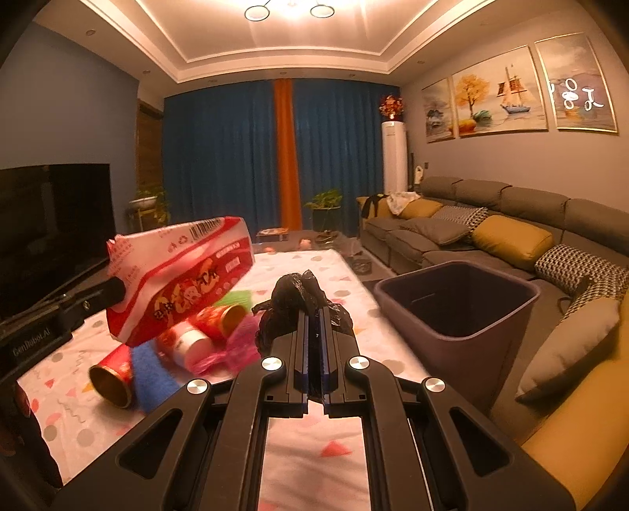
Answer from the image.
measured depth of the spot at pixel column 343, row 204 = 3.45 metres.
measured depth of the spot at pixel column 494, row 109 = 1.50 metres.
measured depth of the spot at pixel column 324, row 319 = 0.11 metres.
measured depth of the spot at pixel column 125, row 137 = 1.82 metres.
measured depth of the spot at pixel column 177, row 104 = 2.68 metres.
